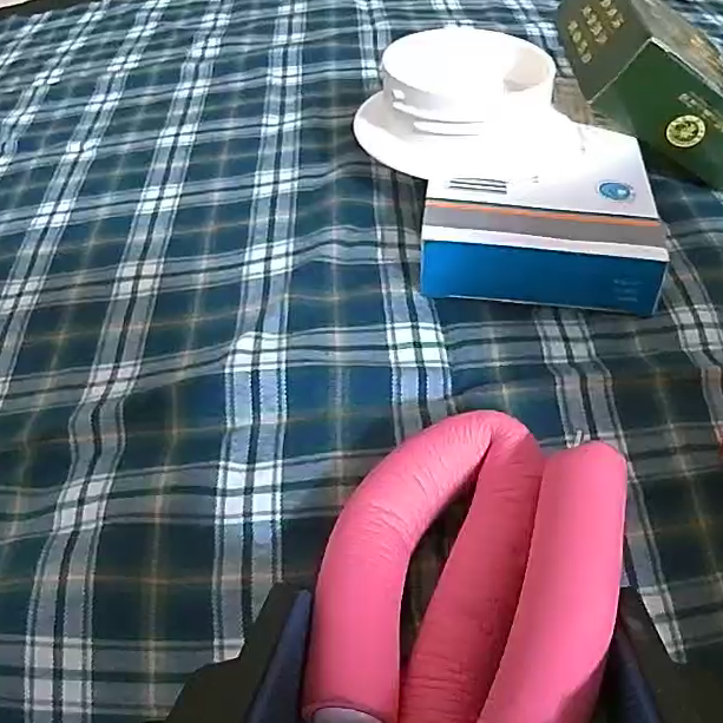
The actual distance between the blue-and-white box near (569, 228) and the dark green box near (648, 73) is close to 2.3 inches.
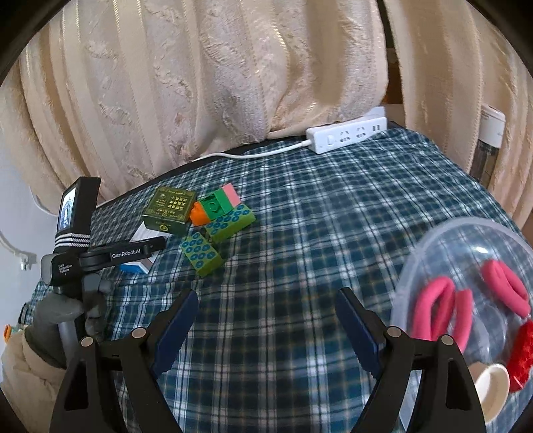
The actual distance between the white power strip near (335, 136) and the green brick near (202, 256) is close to 12.0 inches.
